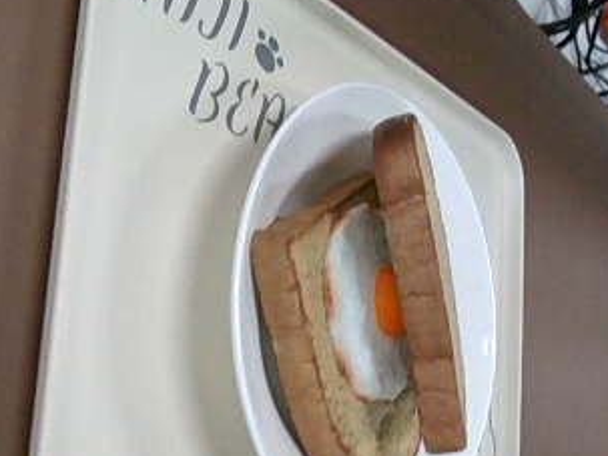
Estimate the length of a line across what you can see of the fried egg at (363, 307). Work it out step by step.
Actual span ≈ 8.5 cm
Edges: (348, 213), (378, 398)
Apparent span = √((378 - 348)² + (398 - 213)²) = 187 px
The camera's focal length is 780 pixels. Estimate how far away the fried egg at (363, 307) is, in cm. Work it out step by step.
Depth = focal length × actual span / apparent span = 780 × 8.5 / 187 = 35.5 cm
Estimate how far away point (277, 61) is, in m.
0.370
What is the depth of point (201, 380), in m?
0.324
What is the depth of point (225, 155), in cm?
34.1
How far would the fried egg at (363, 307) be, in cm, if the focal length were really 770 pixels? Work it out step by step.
Depth = focal length × actual span / apparent span = 770 × 8.5 / 187 = 35.0 cm
